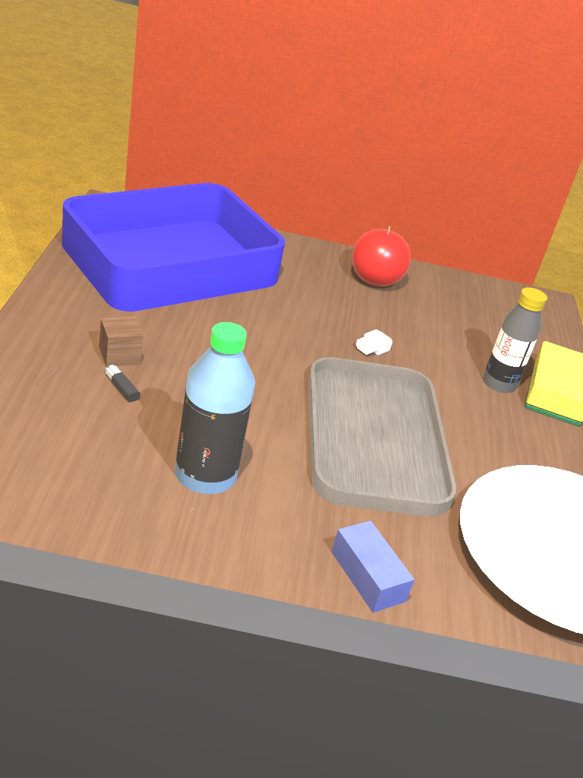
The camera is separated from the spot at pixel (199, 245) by 122.3 cm.
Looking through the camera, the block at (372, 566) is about 77.3 cm away.
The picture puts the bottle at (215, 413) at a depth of 79.1 cm.
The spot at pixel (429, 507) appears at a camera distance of 87.2 cm.
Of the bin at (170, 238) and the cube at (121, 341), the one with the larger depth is the bin.
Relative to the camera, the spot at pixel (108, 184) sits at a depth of 335.2 cm.
